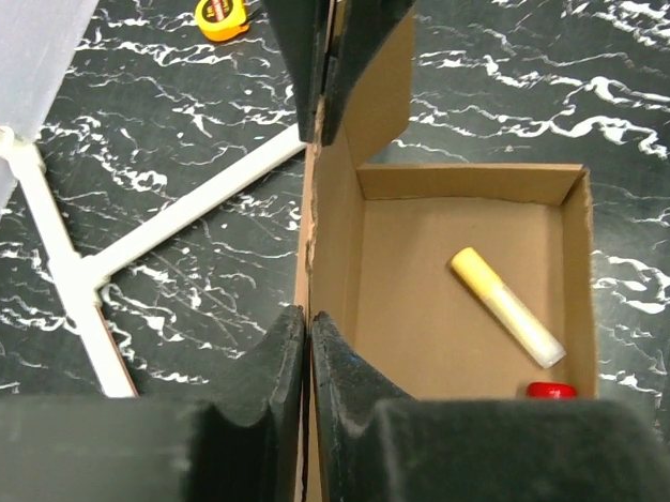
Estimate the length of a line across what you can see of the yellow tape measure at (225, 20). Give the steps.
Actual span ≈ 6.1 cm
Edges: (196, 20), (247, 20)
Apparent span = 247 - 196 = 51 px
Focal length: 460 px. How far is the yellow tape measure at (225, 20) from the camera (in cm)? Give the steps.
Depth = focal length · actual span / apparent span = 460 · 6.1 / 51 = 55.0 cm
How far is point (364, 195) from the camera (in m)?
0.437
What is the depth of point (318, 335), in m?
0.115
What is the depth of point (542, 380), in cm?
38.0
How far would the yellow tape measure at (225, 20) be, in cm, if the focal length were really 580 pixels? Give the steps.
Depth = focal length · actual span / apparent span = 580 · 6.1 / 51 = 69.4 cm
